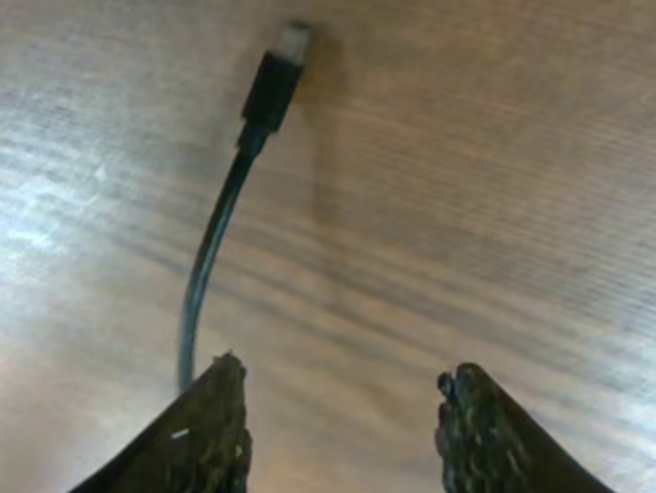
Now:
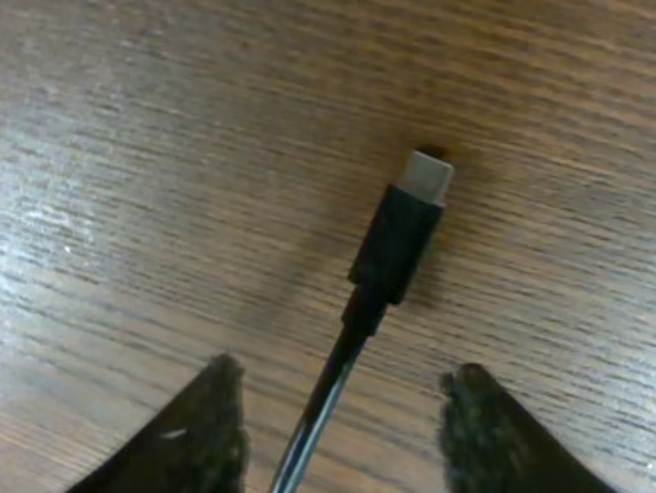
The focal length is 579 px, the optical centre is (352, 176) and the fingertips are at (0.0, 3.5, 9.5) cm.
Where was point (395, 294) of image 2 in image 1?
[271, 129]
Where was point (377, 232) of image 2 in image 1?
[257, 87]
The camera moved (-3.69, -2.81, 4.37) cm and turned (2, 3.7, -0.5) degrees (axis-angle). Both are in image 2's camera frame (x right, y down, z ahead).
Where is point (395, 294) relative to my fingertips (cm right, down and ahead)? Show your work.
In image 1: (271, 129)
Lens distortion: small
Corrected for the turn = (271, 129) rotated by (-2, -3.7, 0.5) degrees = (233, 148)
Shift in x = 233 - 395 = -162 px
Pixels from centre = 233 - 352 = -119 px
Depth = (focal length * move right - pixels from centre * move ahead) / shift = (579 * (-3.69) - (-119) * 4.37) / (-162) = (-2136.51 - (-520.03)) / (-162) = -1616.48 / (-162) = 10.0 cm
Right of the camera = (x - centre x) * depth / focal length = (395 - 352) * 10.0 / 579 = 0.7 cm
Down from the camera = (y - centre y) * depth / focal length = (294 - 176) * 10.0 / 579 = 2.0 cm
Offset = (right, down, depth) - fingertips = (0.7, 2.0, 10.0) - (0.0, 3.5, 9.5) = (0.7, -1.5, 0.5) cm
Would the fingertips close on that exact spot? maybe
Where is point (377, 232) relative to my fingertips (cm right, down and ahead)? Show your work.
In image 1: (257, 87)
Lens distortion: small
Corrected for the turn = (257, 87) rotated by (-2, -3.7, 0.5) degrees = (219, 106)
Shift in x = 219 - 377 = -158 px
Pixels from centre = 219 - 352 = -133 px
Depth = (focal length * move right - pixels from centre * move ahead) / shift = (579 * (-3.69) - (-133) * 4.37) / (-158) = (-2136.51 - (-581.21)) / (-158) = -1555.3 / (-158) = 9.8 cm
Right of the camera = (x - centre x) * depth / focal length = (377 - 352) * 9.8 / 579 = 0.4 cm
Down from the camera = (y - centre y) * depth / focal length = (232 - 176) * 9.8 / 579 = 0.9 cm
Offset = (right, down, depth) - fingertips = (0.4, 0.9, 9.8) - (0.0, 3.5, 9.5) = (0.4, -2.6, 0.3) cm
Would the fingertips close on that exact spot? no
